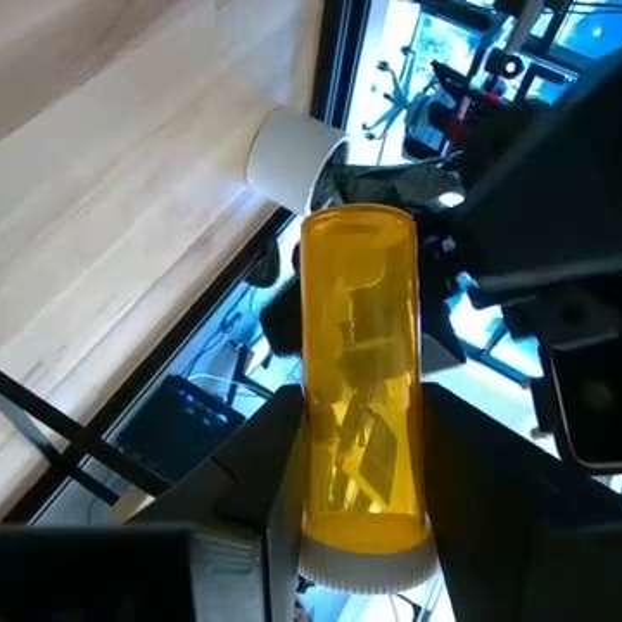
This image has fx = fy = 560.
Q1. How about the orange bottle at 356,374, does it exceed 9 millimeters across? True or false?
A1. true

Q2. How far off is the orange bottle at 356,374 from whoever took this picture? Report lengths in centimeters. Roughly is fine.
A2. 10 centimeters

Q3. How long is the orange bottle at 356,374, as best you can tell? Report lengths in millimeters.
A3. 60 millimeters

